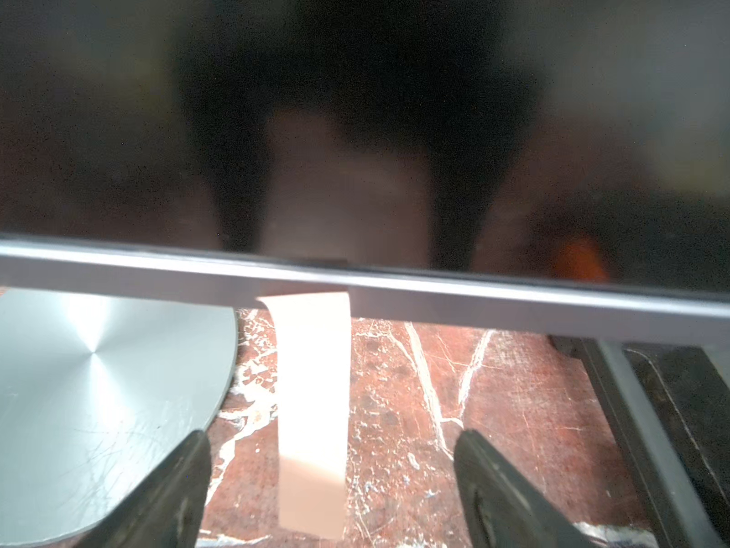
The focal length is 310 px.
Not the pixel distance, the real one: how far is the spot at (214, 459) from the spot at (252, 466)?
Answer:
My estimate is 26 mm.
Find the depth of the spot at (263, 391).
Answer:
It's roughly 221 mm from the lens.
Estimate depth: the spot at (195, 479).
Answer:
About 81 mm from the camera.
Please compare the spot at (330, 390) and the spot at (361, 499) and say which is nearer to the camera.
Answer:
I'd say the spot at (330, 390).
